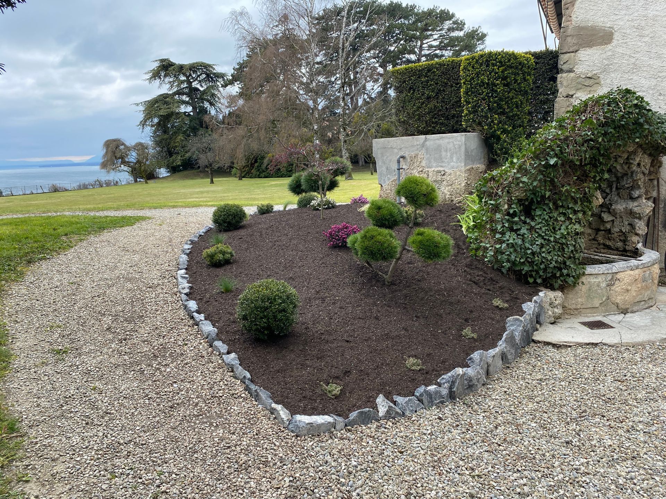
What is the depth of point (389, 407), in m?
3.520
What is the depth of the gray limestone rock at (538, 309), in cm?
544.5
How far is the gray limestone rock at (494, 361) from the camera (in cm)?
430.5
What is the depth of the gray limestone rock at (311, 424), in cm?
331.4
